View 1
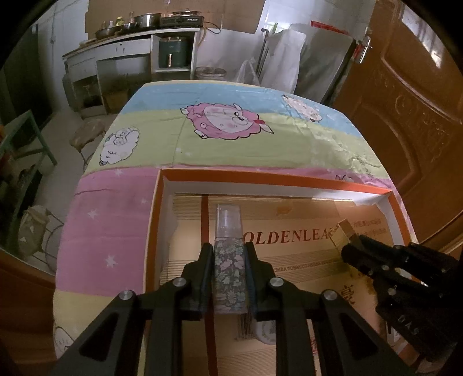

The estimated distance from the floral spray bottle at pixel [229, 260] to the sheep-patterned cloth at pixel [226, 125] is 8 inches.
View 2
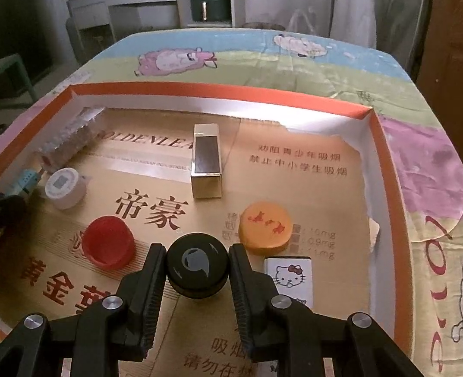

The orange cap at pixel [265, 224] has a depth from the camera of 6 inches.
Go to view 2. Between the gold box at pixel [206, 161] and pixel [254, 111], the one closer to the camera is the gold box at pixel [206, 161].
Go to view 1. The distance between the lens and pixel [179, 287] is 3 inches.
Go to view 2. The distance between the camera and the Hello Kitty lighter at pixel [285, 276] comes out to 5 inches.
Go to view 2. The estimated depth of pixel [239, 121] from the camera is 9 inches.
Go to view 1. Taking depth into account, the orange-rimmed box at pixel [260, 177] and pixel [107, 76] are 70 inches apart.
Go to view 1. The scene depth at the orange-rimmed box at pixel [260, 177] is 6 inches.
